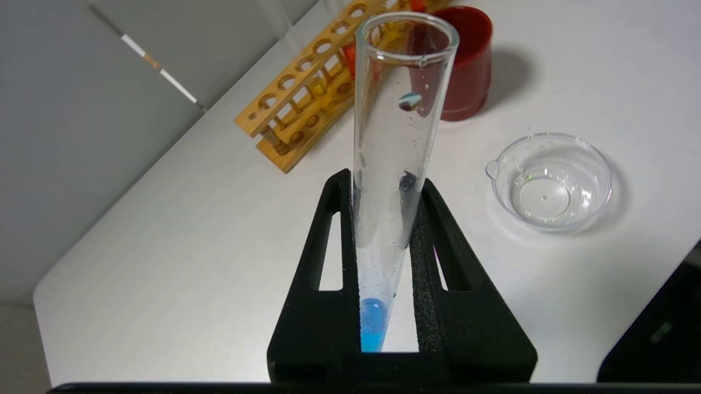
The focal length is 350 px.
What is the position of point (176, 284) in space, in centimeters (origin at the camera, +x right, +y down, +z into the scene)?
(-21.4, 11.3, 44.0)

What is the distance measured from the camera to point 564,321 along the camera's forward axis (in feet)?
0.917

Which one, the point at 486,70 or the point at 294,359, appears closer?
the point at 294,359

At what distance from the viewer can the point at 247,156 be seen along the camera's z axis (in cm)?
49.1

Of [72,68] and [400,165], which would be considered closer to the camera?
[400,165]

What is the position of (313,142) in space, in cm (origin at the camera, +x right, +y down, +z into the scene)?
(-4.2, -6.6, 44.8)

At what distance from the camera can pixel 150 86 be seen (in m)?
0.502

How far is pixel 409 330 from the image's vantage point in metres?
0.318

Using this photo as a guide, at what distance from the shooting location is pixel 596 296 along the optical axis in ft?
0.916

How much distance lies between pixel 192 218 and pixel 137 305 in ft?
0.420

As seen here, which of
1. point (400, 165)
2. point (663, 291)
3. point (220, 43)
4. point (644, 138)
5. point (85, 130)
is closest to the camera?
point (400, 165)

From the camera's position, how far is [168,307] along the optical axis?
0.428 m

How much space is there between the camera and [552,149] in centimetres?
33.4

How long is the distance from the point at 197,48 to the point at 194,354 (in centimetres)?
41.4

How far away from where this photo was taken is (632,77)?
345mm

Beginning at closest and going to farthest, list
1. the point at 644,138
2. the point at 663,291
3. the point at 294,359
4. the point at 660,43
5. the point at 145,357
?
the point at 294,359 < the point at 663,291 < the point at 644,138 < the point at 660,43 < the point at 145,357

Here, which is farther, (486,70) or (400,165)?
(486,70)

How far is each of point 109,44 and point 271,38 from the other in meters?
0.233

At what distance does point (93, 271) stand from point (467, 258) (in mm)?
583

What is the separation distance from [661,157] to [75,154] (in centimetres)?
67.6

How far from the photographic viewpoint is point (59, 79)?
43.0 centimetres

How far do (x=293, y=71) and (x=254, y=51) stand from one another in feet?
0.732

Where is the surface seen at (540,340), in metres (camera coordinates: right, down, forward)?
(0.154, 0.117, 0.280)
